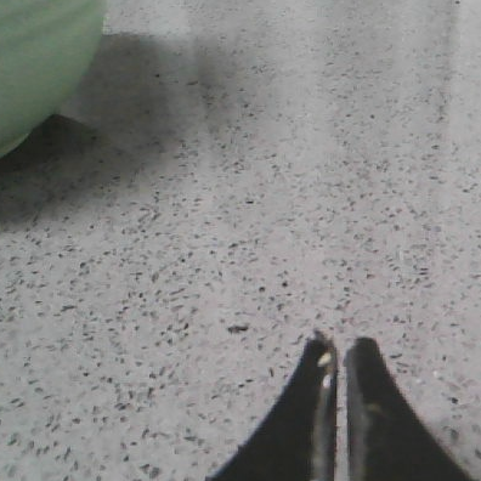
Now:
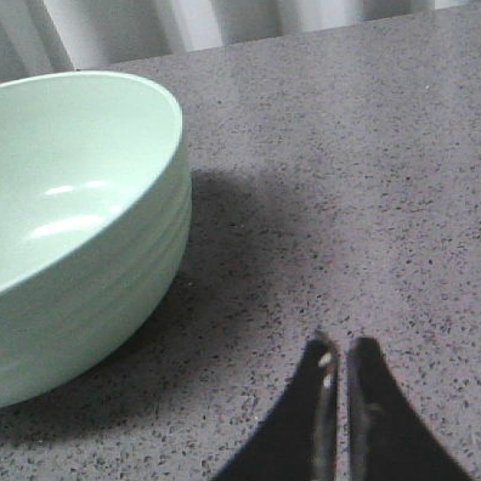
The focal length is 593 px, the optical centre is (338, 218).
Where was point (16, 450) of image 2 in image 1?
out of view
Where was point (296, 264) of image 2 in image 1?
[224, 110]
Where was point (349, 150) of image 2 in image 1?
[296, 29]
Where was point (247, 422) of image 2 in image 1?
[142, 232]
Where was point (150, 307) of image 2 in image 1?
[39, 101]
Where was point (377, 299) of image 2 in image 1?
[309, 142]
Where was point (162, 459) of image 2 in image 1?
[32, 260]
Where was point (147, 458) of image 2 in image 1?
[14, 258]
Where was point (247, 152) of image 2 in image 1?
[184, 23]
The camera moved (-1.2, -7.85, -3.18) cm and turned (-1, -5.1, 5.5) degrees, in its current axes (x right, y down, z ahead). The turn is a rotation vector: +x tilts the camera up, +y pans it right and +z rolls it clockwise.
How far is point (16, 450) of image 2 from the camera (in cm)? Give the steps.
Same point in image 1: out of view, so can't triangulate
Depth by eye ≈ 25.8 cm
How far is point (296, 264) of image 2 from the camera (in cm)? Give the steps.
Same point in image 1: (224, 110)
Lens distortion: small
Without the rotation = (224, 110) rotated by (1, 5.1, -5.5) degrees = (267, 110)
Parallax in y = 110 - 264 = -154 px
Pixels from centre = 110 - 218 = -108 px
Depth = (focal length * move down - pixels from centre * move ahead) / parallax = (593 * (-7.85) - (-108) * (-3.18)) / (-154) = (-4655.05 - 343.44) / (-154) = -4998.49 / (-154) = 32.5 cm
